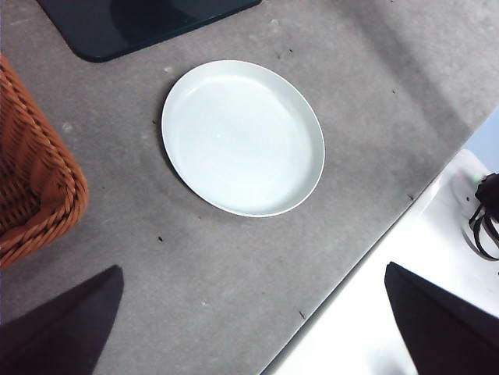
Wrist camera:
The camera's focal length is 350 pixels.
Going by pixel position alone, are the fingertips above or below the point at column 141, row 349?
above
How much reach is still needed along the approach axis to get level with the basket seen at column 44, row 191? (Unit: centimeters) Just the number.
16.4
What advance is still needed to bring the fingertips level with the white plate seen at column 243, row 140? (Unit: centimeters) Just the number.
28.7
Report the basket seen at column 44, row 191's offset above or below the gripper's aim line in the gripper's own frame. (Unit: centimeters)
down 3.3
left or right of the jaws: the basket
left
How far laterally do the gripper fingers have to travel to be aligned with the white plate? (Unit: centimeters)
left 1.4
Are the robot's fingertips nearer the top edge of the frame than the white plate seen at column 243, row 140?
no
